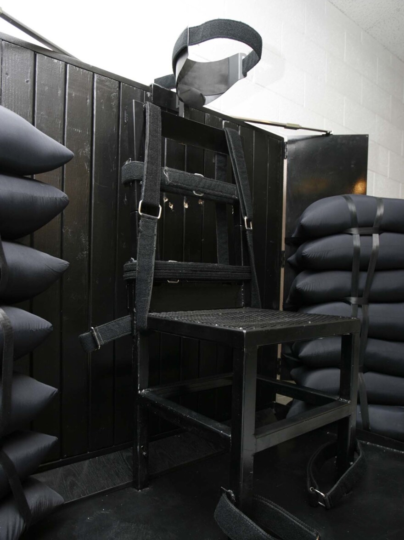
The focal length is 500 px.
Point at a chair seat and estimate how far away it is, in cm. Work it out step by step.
Position in the image: (251, 325)
Endpoints: (148, 323), (358, 326)
Apparent size = sqrt((358 - 148)^2 + (326 - 323)^2) = 210 px
Actual size ≈ 54.6 cm
Distance from the camera = focal length * actual size / apparent size = 500 * 54.6 / 210 = 130.0 cm
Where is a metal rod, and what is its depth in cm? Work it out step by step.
Position in the image: (281, 124)
Endpoints: (231, 116), (331, 132)
Apparent size = sqrt((331 - 231)^2 + (132 - 116)^2) = 101 px
Actual size ≈ 45.5 cm
Distance from the camera = focal length * actual size / apparent size = 500 * 45.5 / 101 = 225.2 cm
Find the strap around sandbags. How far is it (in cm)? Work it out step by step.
Position in the image: (367, 289)
Endpoints: (352, 200), (363, 428)
Apparent size = sqrt((363 - 352)^2 + (428 - 200)^2) = 228 px
Actual size ≈ 83.4 cm
Distance from the camera = focal length * actual size / apparent size = 500 * 83.4 / 228 = 182.9 cm
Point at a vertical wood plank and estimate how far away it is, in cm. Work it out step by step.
Position in the image: (48, 242)
Endpoints: (48, 58), (48, 459)
Apparent size = 459 - 58 = 401 px
Actual size ≈ 118.7 cm
Distance from the camera = focal length * actual size / apparent size = 500 * 118.7 / 401 = 148.0 cm
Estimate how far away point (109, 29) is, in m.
1.789
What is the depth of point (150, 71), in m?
1.918
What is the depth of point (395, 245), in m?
1.850
